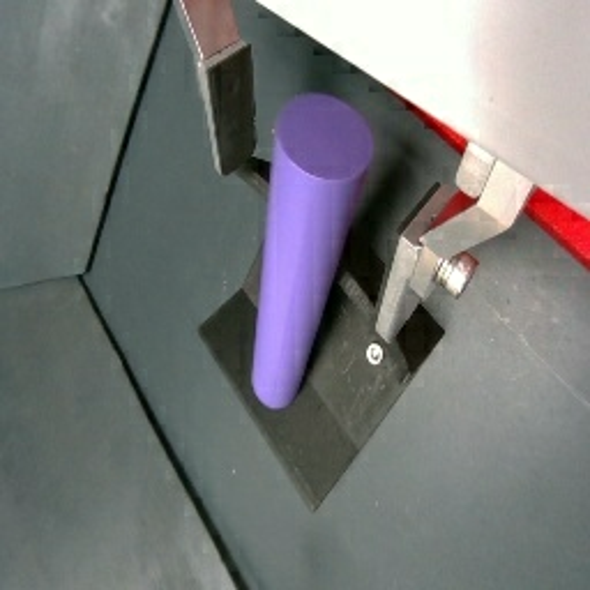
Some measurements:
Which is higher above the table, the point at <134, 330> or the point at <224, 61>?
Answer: point at <224, 61>
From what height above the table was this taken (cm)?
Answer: 21.4
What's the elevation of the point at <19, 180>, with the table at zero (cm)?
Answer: 5.8
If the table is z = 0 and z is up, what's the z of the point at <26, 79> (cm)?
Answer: 6.4
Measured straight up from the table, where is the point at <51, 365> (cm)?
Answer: 4.4
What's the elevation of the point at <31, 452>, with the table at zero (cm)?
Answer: 7.5
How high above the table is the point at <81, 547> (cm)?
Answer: 6.9
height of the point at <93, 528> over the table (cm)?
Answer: 6.0
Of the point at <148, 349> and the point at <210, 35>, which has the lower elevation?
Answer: point at <148, 349>
